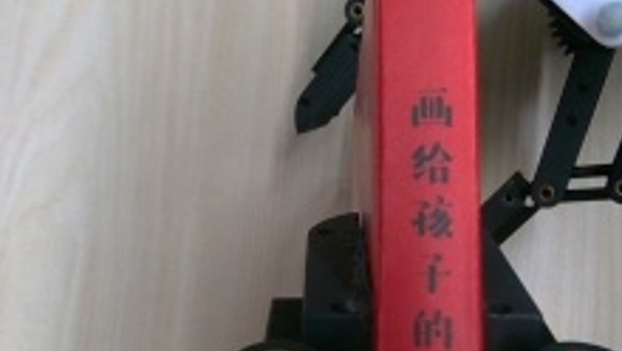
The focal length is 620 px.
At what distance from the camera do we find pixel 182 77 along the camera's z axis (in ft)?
0.864

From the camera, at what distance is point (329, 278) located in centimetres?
8.8

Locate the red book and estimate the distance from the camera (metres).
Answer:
(425, 210), 0.068 metres

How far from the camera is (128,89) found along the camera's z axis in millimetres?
262

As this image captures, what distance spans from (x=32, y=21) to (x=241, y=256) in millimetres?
134

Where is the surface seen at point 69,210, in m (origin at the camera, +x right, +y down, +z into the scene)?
(-0.097, 0.015, 0.251)

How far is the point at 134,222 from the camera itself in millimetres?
249

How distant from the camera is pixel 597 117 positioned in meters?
0.255

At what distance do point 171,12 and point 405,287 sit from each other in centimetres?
23.0

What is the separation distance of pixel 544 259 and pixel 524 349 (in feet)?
0.592

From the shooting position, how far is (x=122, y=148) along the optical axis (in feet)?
0.842

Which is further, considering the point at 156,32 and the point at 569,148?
the point at 156,32

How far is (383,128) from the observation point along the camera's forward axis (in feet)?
0.231

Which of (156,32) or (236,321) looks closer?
(236,321)

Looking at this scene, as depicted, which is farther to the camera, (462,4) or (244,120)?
(244,120)

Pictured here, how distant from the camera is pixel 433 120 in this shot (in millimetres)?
70

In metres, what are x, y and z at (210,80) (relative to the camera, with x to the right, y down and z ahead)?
(-0.041, -0.039, 0.263)

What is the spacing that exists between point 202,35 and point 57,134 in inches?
2.84
